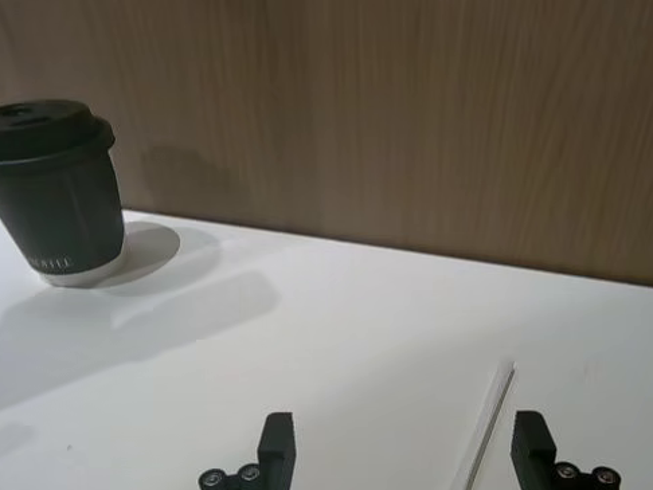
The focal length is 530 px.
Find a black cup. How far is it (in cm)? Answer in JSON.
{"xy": [38, 160], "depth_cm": 30.0}
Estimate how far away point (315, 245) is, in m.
0.41
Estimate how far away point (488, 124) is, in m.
0.33
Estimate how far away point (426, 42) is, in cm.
31.3
